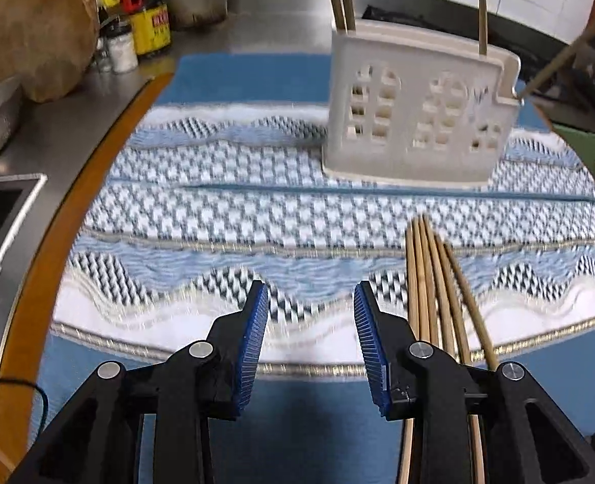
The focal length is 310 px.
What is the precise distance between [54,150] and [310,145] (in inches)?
15.82

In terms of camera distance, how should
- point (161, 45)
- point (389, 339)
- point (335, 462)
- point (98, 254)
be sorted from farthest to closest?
1. point (161, 45)
2. point (98, 254)
3. point (335, 462)
4. point (389, 339)

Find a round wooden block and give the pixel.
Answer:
(35, 34)

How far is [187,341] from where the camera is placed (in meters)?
0.208

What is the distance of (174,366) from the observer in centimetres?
7.3

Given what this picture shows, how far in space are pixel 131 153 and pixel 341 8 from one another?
0.275 m

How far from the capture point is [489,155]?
0.882 ft

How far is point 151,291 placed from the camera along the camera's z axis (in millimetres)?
229

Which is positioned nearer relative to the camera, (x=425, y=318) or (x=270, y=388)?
(x=270, y=388)

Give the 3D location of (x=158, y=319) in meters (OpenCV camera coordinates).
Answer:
(-0.105, 0.060, 0.217)

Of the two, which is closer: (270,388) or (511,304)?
(270,388)

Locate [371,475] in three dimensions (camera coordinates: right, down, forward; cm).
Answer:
(4.4, 15.1, 15.6)

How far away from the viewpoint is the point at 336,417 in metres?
0.181

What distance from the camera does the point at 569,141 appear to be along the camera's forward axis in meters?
0.590

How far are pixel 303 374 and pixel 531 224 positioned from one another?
0.280 m

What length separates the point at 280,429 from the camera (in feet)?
0.579

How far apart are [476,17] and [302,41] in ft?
2.303

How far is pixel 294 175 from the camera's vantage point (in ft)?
0.995

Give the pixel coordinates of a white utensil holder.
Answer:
[419, 110]
